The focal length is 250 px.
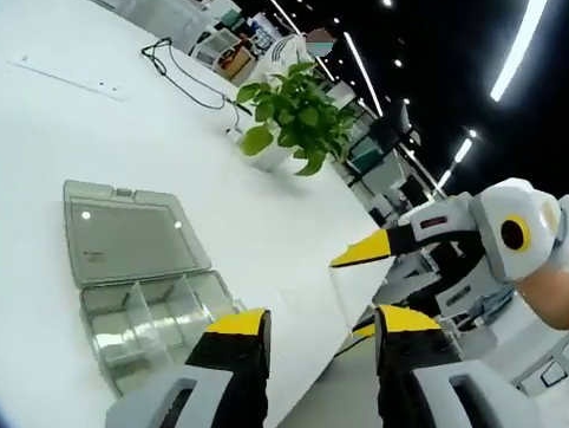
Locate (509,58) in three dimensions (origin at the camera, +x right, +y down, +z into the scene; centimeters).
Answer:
(201.7, -143.3, 121.7)

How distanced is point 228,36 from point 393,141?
209.8 centimetres

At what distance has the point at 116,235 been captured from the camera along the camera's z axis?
0.697ft

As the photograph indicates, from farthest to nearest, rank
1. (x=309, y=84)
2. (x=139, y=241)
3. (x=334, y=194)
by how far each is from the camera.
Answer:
(x=334, y=194)
(x=309, y=84)
(x=139, y=241)

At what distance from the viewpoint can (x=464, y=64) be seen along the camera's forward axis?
7.445ft

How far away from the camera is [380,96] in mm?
4939

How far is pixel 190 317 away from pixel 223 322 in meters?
0.188

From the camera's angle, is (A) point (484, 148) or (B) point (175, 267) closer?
(B) point (175, 267)

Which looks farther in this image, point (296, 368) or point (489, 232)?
point (296, 368)

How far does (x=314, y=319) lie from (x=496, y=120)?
3.912 m

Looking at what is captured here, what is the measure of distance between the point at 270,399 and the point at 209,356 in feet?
0.777

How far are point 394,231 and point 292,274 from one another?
32.4 cm

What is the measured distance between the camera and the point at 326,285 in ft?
1.792

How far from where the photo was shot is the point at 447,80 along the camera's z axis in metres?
2.848

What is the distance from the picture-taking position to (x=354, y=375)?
12.11 inches

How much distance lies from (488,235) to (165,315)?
0.310 metres

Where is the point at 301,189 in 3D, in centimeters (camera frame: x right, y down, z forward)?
(6.1, -8.7, 89.4)

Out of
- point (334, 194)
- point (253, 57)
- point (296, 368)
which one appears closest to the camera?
point (296, 368)

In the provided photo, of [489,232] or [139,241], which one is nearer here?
[489,232]

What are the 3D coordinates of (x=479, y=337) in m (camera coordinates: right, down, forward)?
(1.888, 1.307, 1.691)

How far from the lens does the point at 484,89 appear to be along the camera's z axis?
2251 mm

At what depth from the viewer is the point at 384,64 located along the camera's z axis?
3972 mm

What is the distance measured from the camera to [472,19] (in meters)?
1.554
